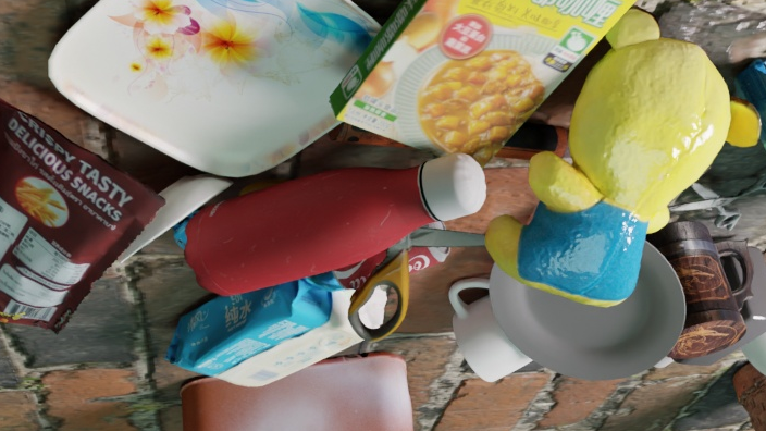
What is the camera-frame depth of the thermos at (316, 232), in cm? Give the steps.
Edge pixels: (185, 258), (486, 184)
True size parallel to the image plane ≈ 22.7 cm
Apparent size = √((486 − 185)² + (258 − 184)²) = 310 px
Focal length ≈ 1000 px
Depth = focal length × true size ÷ apparent size = 1000 × 22.7 ÷ 310 = 73.2 cm
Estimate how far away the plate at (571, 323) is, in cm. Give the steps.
Edge pixels: (492, 311), (686, 311)
True size parallel to the image plane ≈ 17.8 cm
Apparent size = 686 − 492 = 194 px
Depth = focal length × true size ÷ apparent size = 1000 × 17.8 ÷ 194 = 91.8 cm
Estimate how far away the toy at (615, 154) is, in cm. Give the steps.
Edge pixels: (698, 45), (539, 289)
True size parallel to the image plane ≈ 21.0 cm
Apparent size = √((698 − 539)² + (289 − 45)²) = 291 px
Depth = focal length × true size ÷ apparent size = 1000 × 21.0 ÷ 291 = 72.2 cm
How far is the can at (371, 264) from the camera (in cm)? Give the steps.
Edge pixels: (335, 279), (446, 223)
True size parallel to the image plane ≈ 10.7 cm
Apparent size = √((446 − 335)² + (279 − 223)²) = 124 px
Depth = focal length × true size ÷ apparent size = 1000 × 10.7 ÷ 124 = 86.3 cm
